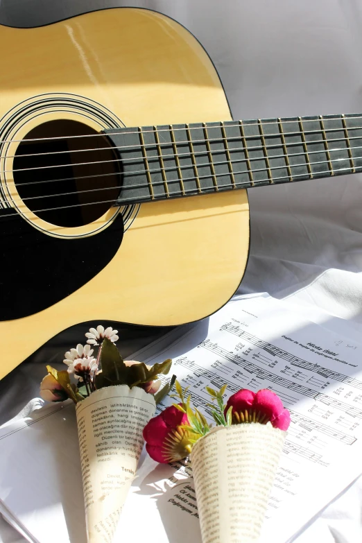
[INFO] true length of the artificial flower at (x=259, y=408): 0.045 metres
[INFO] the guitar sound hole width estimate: 0.096 metres
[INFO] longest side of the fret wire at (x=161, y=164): 0.062 metres
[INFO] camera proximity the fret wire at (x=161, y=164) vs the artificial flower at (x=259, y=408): the artificial flower
